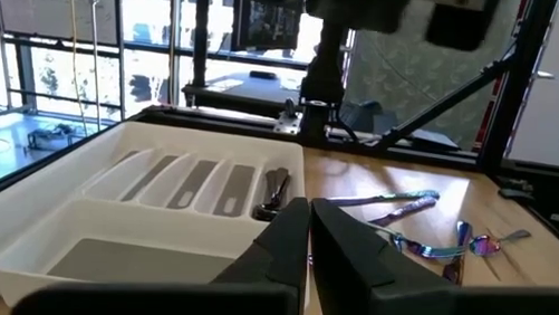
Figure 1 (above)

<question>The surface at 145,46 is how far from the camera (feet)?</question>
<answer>10.1 ft</answer>
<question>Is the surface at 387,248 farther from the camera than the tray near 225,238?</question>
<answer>no</answer>
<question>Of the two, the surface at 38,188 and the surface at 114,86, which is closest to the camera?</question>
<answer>the surface at 38,188</answer>
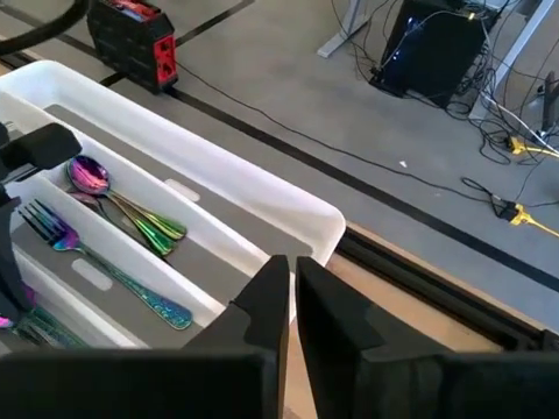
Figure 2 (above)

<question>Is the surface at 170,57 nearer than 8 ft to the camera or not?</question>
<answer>yes</answer>
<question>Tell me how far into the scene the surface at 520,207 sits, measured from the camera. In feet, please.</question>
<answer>5.9 ft</answer>
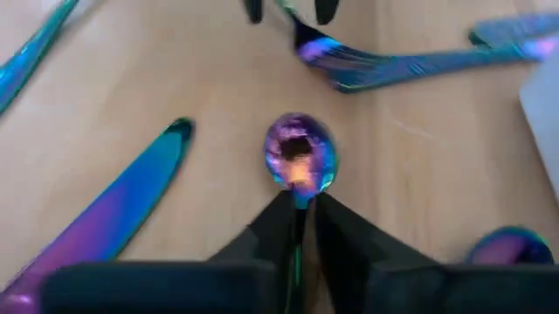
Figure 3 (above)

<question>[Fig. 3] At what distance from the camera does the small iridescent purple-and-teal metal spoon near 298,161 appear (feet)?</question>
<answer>0.4 ft</answer>
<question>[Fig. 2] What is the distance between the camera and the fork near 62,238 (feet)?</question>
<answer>1.0 ft</answer>
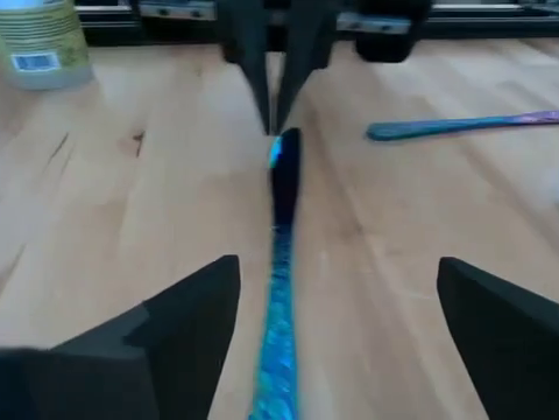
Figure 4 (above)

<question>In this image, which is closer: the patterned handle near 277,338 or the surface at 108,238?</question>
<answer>the patterned handle near 277,338</answer>
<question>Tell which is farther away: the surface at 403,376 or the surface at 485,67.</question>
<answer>the surface at 485,67</answer>
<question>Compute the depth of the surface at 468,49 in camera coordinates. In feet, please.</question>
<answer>1.4 ft</answer>
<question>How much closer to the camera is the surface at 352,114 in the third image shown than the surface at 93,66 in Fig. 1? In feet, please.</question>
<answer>9.8 ft</answer>
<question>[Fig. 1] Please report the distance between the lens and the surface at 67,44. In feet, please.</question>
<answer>10.0 ft</answer>
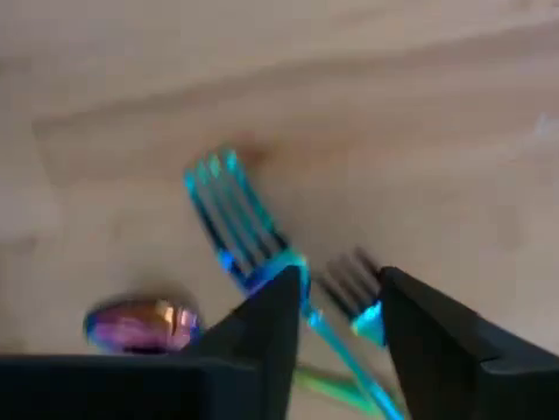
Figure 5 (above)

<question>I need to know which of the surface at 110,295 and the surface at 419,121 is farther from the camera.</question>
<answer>the surface at 110,295</answer>
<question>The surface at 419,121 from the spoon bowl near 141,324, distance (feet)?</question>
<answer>0.5 ft</answer>
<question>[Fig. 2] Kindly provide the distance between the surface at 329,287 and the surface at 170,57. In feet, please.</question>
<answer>6.9 ft</answer>
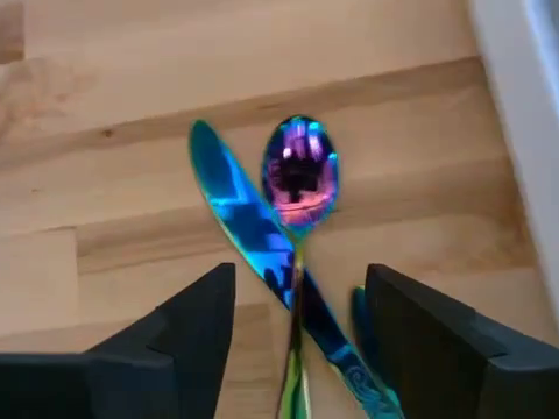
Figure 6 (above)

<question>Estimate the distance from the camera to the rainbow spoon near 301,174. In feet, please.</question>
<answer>0.5 ft</answer>
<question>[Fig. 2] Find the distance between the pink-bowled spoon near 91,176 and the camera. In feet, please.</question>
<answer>1.1 ft</answer>
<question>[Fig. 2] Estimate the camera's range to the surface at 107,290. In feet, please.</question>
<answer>1.0 ft</answer>
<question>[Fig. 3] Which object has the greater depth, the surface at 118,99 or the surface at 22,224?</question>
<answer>the surface at 118,99</answer>
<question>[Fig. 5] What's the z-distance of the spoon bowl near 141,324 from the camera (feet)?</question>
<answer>0.5 ft</answer>
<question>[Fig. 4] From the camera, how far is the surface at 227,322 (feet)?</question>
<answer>0.3 ft</answer>
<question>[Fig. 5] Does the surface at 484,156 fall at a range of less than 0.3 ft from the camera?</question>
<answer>no</answer>
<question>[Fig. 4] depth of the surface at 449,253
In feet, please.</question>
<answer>0.6 ft</answer>
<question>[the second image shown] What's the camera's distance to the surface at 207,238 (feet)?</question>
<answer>1.1 ft</answer>
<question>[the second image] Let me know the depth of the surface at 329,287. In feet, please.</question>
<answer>0.3 ft</answer>
